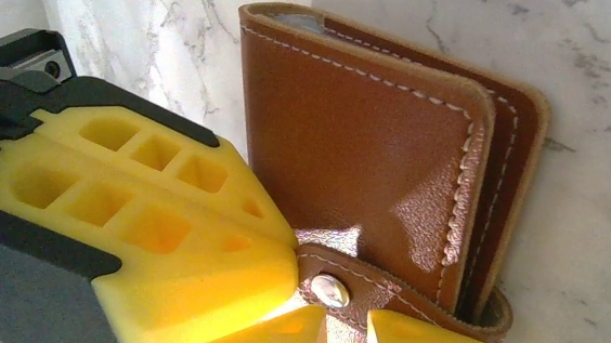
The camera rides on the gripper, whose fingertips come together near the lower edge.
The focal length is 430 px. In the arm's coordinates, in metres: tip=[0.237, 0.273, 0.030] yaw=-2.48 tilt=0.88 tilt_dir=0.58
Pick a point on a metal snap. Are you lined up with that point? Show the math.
Metal snap: pixel (330, 291)
Where the gripper would land if it went straight down: (354, 325)
Gap right in the picture ≈ -0.005 m
Gap up in the picture ≈ 0.008 m
Picture right, in the arm's axes = (cos(yaw), sin(yaw)) = (cos(-2.48), sin(-2.48)) = (-0.789, -0.614)
Picture up, in the arm's axes = (-sin(yaw), cos(yaw)) = (0.614, -0.789)
Move = gap right × picture right + gap up × picture up = -0.005 × (-0.789, -0.614) + 0.008 × (0.614, -0.789) = (0.009, -0.003) m
New position = tip + move = (0.237, 0.273) + (0.009, -0.003) = (0.246, 0.270) m
Distance to move = √(0.009² + (-0.003)²) = 0.009 m
Lined up (within 0.02 m)? 0.009 < 0.02, so yes
